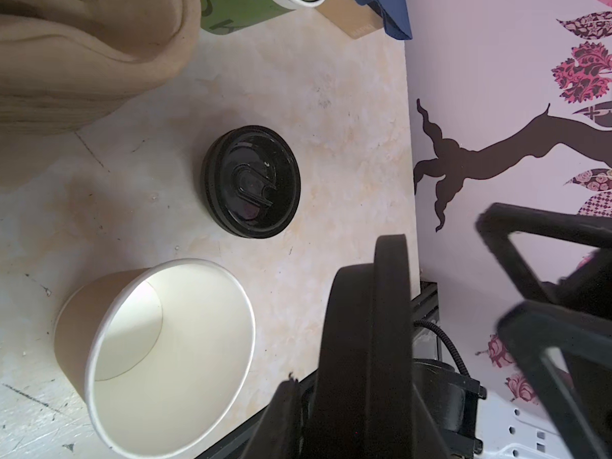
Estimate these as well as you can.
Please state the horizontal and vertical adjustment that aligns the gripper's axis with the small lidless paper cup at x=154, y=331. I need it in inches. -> left 5.3 in; down 3.9 in
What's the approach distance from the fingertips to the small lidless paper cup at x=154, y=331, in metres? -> 0.121 m
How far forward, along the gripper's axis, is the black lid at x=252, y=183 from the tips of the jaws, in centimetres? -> 22.2 cm
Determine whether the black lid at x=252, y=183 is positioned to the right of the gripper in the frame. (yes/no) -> no
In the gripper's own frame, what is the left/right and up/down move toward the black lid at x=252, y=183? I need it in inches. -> left 3.1 in; down 1.3 in
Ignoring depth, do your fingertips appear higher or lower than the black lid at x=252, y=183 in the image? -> lower
